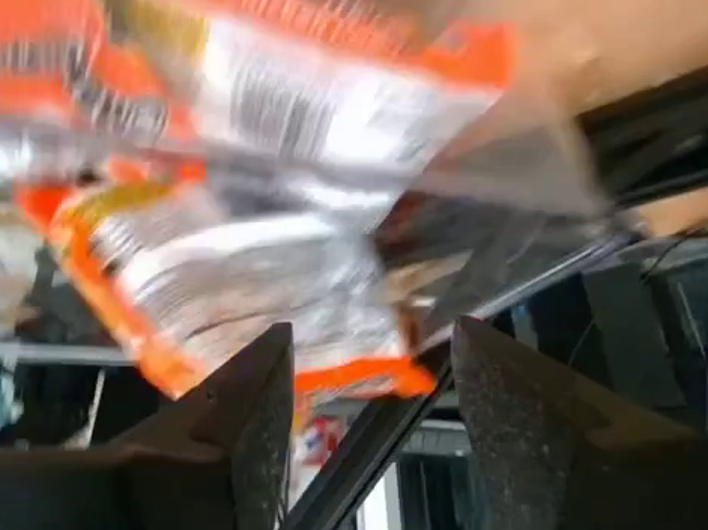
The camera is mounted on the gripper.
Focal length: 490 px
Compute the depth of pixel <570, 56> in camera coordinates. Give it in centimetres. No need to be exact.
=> 20 centimetres.
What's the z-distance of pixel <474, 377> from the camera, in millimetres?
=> 94 millimetres.
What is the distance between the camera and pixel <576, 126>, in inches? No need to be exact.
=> 9 inches.
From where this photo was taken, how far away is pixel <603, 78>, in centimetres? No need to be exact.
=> 21 centimetres.
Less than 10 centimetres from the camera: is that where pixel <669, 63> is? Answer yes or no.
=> No.
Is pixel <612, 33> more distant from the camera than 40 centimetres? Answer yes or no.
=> No.
